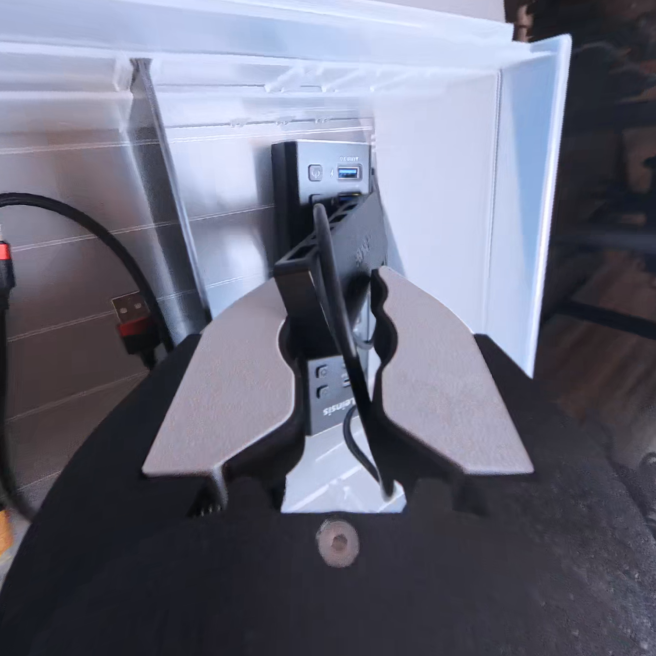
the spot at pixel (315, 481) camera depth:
26.6 centimeters
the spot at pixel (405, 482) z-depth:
7.6 centimeters
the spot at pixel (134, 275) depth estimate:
15.8 centimeters
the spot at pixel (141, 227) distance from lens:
15.8 centimeters
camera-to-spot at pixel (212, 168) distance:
16.5 centimeters
